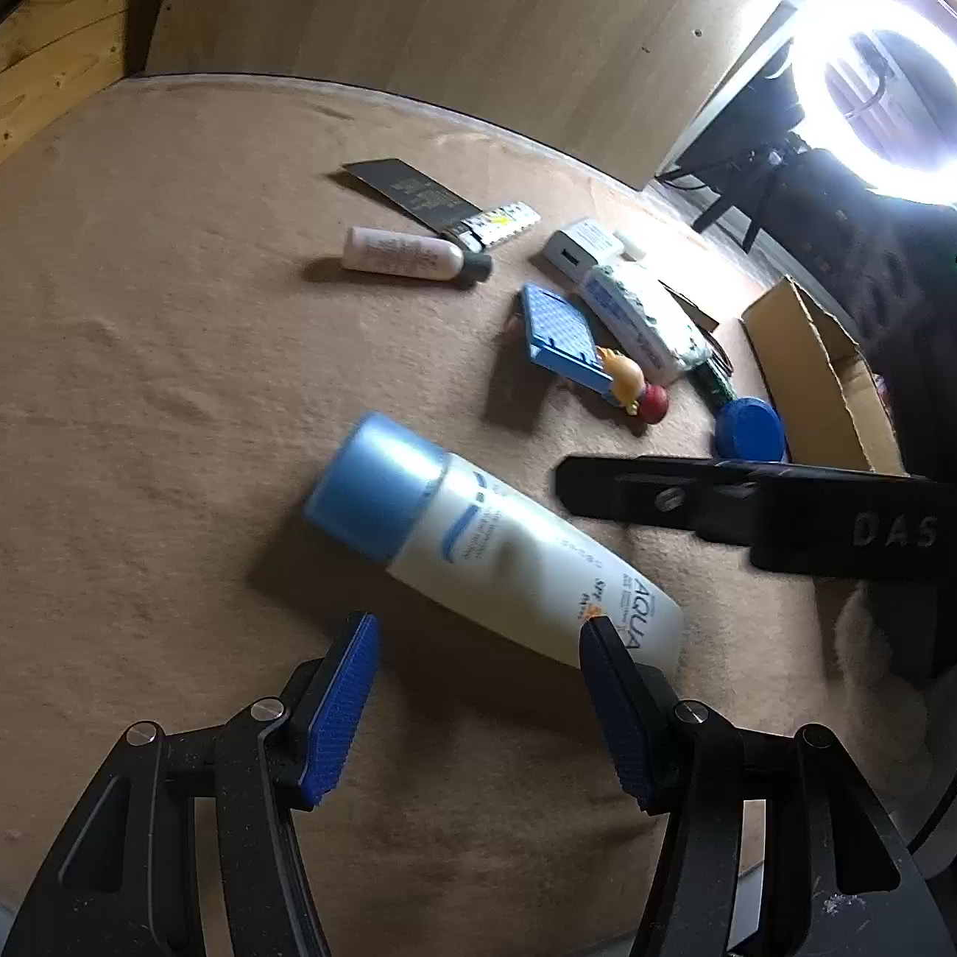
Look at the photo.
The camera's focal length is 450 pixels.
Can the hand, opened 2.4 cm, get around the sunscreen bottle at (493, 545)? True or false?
False.
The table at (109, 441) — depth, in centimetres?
11.7 cm.
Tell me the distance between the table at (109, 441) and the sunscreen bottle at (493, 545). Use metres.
0.137 m.
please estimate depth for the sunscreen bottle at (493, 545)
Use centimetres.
13.1 cm.
